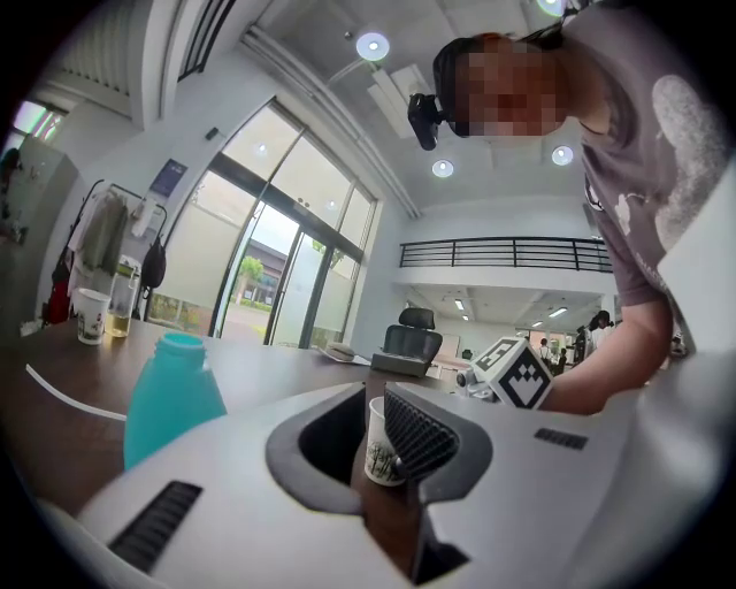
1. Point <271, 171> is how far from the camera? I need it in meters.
I'd estimate 2.292 meters.
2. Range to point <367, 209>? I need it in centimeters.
420.2 centimeters from the camera.
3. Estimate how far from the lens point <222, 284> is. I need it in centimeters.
Maybe 196.7 centimeters.
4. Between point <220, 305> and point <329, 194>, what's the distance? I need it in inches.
Roughly 112.1 inches.
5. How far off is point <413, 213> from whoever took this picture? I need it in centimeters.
That's 478.1 centimeters.
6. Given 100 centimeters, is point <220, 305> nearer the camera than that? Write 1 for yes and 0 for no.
0
